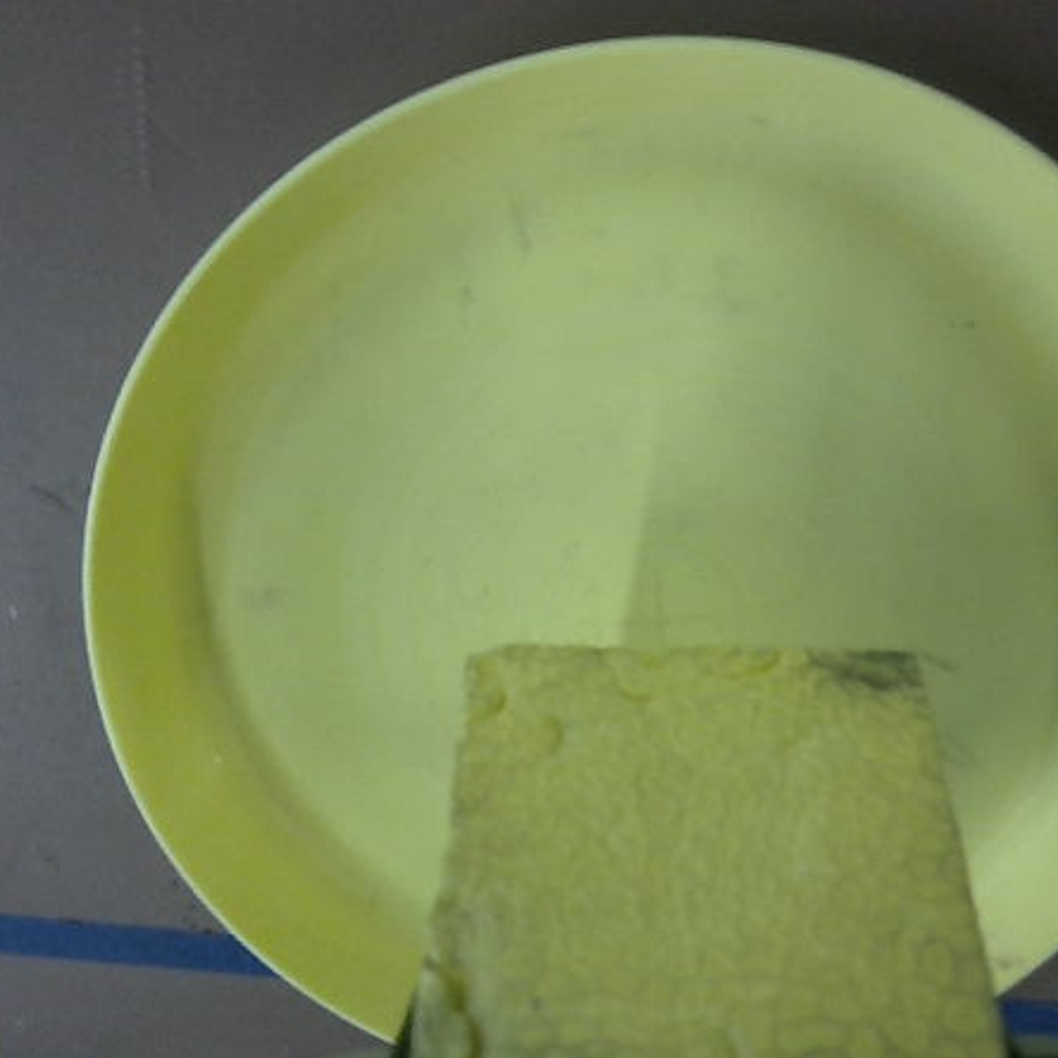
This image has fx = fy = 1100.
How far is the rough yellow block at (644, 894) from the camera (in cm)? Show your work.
True size ~ 6.2 cm
Edges: (439, 894), (971, 894)
Apparent size = 971 - 439 = 532 px
Depth = focal length * true size / apparent size = 1100 * 6.2 / 532 = 12.8 cm
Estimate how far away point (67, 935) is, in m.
0.219
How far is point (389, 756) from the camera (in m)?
0.203
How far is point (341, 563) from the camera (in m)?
0.188
